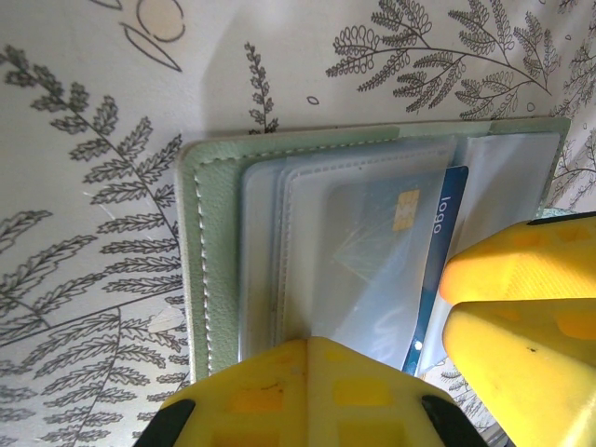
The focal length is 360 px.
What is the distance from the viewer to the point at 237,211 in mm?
76

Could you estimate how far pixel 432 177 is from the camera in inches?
4.12

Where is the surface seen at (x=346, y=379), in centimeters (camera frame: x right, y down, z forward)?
(0.9, 3.1, 7.1)

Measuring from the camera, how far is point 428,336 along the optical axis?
0.138m

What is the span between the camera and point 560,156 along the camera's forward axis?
168mm

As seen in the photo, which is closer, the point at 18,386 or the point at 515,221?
the point at 18,386

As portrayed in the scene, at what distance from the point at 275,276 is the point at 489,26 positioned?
0.094 metres

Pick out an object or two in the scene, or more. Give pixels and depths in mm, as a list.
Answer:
- card holder (219,270): 78 mm

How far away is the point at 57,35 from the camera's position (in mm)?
51

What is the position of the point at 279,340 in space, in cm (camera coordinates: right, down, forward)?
(-0.5, 2.9, 9.1)

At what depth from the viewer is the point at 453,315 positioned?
0.319 ft

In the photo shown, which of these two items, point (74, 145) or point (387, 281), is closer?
point (74, 145)

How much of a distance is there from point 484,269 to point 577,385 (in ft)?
0.165

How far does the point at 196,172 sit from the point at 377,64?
5.0cm

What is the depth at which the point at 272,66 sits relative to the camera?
0.071m

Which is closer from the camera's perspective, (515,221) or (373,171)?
(373,171)

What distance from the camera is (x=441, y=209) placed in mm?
112

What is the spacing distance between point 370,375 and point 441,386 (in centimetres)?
14.3
